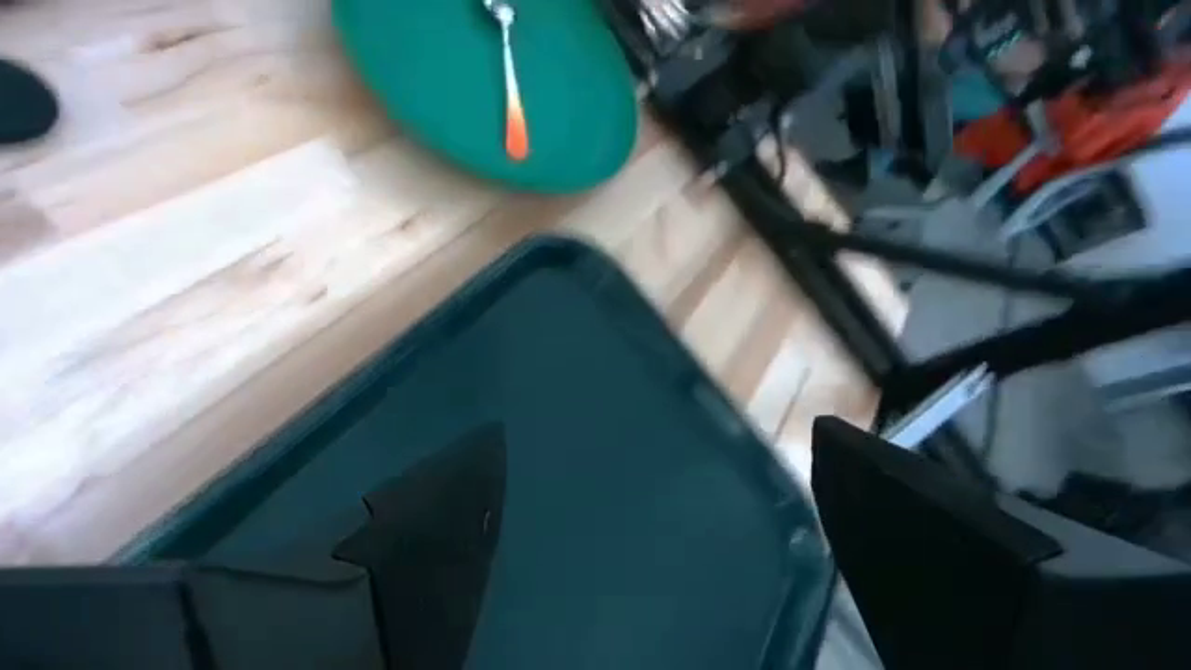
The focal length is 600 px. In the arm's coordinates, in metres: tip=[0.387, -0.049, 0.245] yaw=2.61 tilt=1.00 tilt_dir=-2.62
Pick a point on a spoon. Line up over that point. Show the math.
Spoon: pixel (507, 84)
Spot straight below the gripper: (302, 569)
Error right in the picture ≈ 0.069 m
Error up in the picture ≈ 0.363 m
Picture right, in the arm's axes = (cos(yaw), sin(yaw)) = (cos(2.61), sin(2.61)) = (-0.862, 0.507)
Picture up, in the arm's axes = (-sin(yaw), cos(yaw)) = (-0.507, -0.862)
Move = error right × picture right + error up × picture up = 0.069 × (-0.862, 0.507) + 0.363 × (-0.507, -0.862) = (-0.244, -0.278) m
New position = tip + move = (0.387, -0.049) + (-0.244, -0.278) = (0.143, -0.327) m
Distance to move = √((-0.244)² + (-0.278)²) = 0.370 m
Lined up to begin with (within 0.02 m)? 0.370 ≥ 0.02, so no
